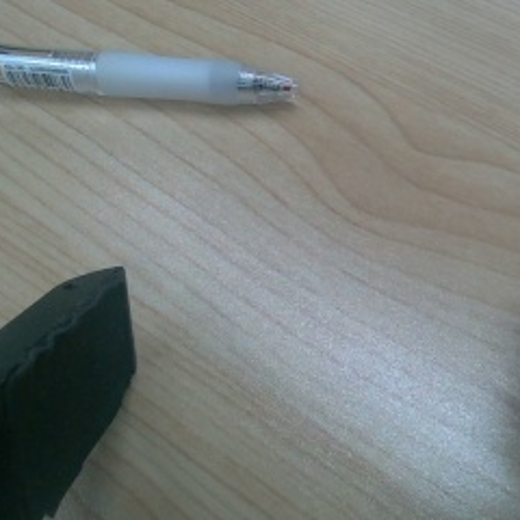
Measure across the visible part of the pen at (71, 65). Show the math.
Actual size ≈ 1.1 cm
Edges: (70, 90), (73, 51)
Apparent size = √((73 − 70)² + (90 − 51)²) = 39 px
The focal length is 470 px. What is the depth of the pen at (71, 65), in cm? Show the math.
Distance = focal length × actual size ÷ apparent size = 470 × 1.1 ÷ 39 = 13.3 cm
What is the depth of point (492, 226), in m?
0.113
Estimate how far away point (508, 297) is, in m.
0.105
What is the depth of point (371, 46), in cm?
14.2
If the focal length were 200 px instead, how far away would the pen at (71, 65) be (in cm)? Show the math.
Distance = focal length × actual size ÷ apparent size = 200 × 1.1 ÷ 39 = 5.6 cm
